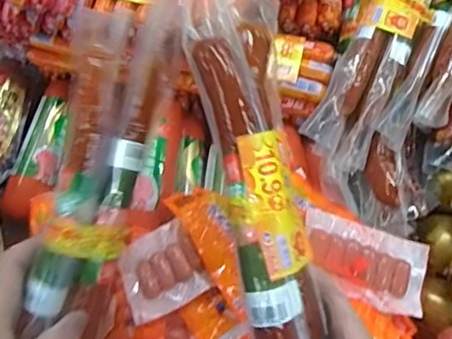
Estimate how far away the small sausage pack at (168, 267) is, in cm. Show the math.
Opposite edges: (124, 295), (198, 256)
Actual size ~ 7.2 cm
Size in the image = sqrt((198 - 124)**2 + (295 - 256)**2) = 84 px
Focal length ~ 530 px
Depth = focal length * actual size / size in the image = 530 * 7.2 / 84 = 45.4 cm
